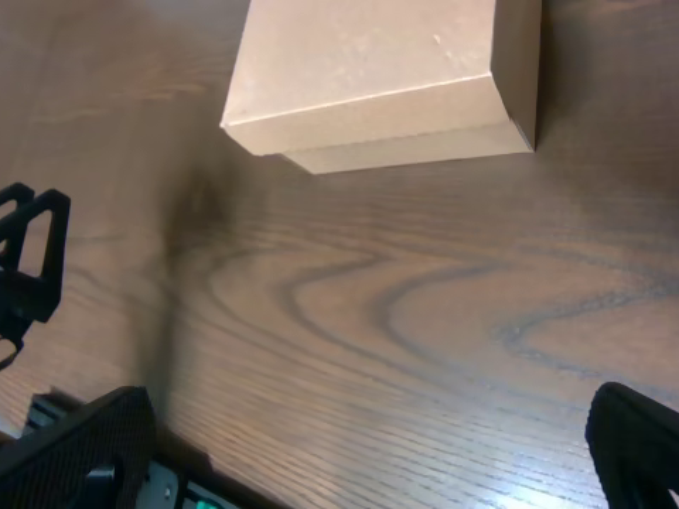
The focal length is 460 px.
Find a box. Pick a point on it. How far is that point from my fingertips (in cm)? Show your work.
Where the fingertips would meet: at (367, 421), depth ≈ 9.5 cm
Box: at (379, 82), depth ≈ 25.5 cm
Forward = object depth - fingertip depth = 25.5 - 9.5 = 16.0 cm
Right of the fingertips ≈ 0.7 cm
Down from the fingertips ≈ -13.0 cm
Total distance = sqrt(forward^2 + right^2 + down^2) = sqrt(16.0^2 + 0.7^2 + (-13.0)^2) = 20.6 cm
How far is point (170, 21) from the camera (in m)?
0.60
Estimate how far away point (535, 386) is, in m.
0.28
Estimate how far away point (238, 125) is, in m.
0.31
